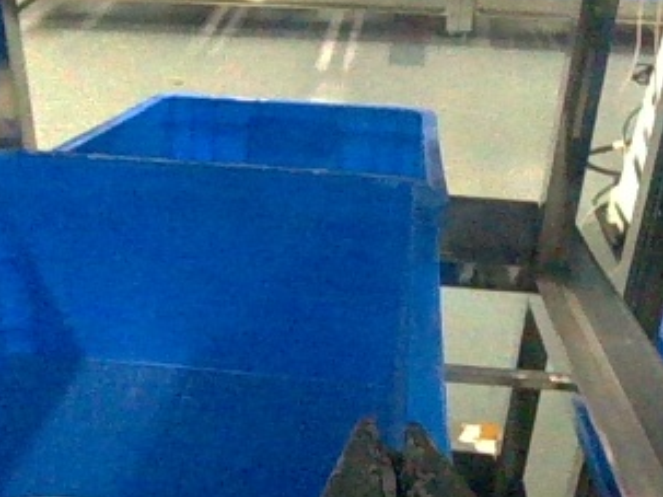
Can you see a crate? yes
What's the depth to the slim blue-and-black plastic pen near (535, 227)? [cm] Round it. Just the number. no slim blue-and-black plastic pen in this image
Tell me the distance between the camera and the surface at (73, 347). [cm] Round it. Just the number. 66
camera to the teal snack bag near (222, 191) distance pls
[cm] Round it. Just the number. not in the image
